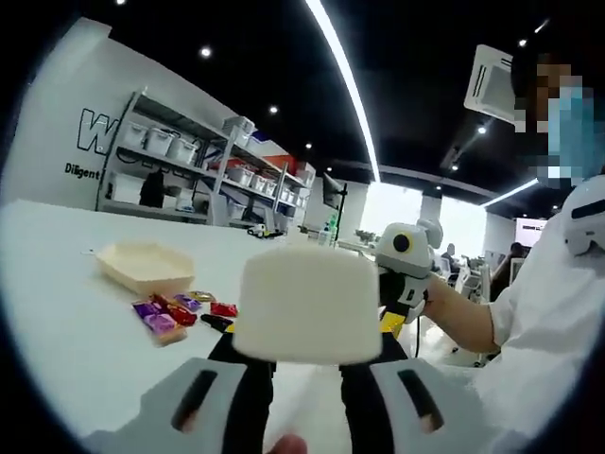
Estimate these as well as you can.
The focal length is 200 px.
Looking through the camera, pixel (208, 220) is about 232.8 cm away.
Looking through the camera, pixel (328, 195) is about 218.9 cm away.
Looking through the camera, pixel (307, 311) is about 6.8 cm away.
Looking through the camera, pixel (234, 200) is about 342.1 cm away.
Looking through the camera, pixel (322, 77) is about 221.5 cm away.
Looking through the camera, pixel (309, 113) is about 329.3 cm away.
